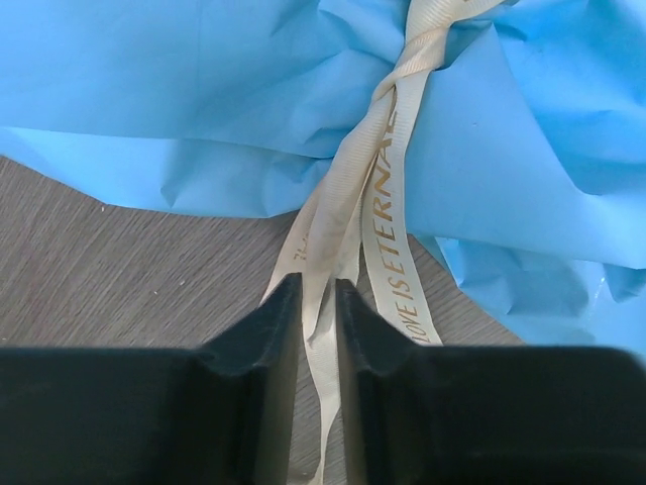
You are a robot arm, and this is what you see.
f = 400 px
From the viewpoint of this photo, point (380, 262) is 0.150 m away.
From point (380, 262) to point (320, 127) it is 0.054 m.
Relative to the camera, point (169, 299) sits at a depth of 0.237 m.
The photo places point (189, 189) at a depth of 0.144 m.
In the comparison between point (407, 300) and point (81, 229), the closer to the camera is point (407, 300).
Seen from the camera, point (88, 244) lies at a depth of 0.243 m.
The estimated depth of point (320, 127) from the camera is 0.137 m.
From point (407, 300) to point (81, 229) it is 0.204 m.
